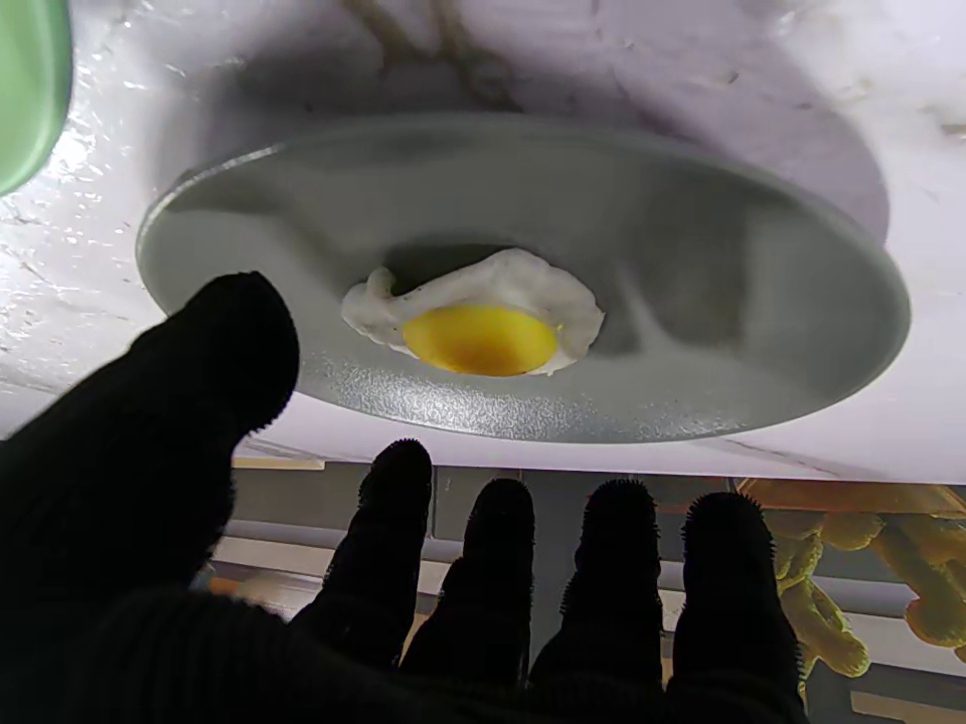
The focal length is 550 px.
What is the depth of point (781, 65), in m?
0.079
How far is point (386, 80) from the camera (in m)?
0.091
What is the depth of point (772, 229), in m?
0.088
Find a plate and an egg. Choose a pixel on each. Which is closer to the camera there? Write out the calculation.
Plate: pixel (747, 288), depth ≈ 10.9 cm
Egg: pixel (500, 320), depth ≈ 14.7 cm
Compare the depths: 10.9 < 14.7
Closer to the camera: plate
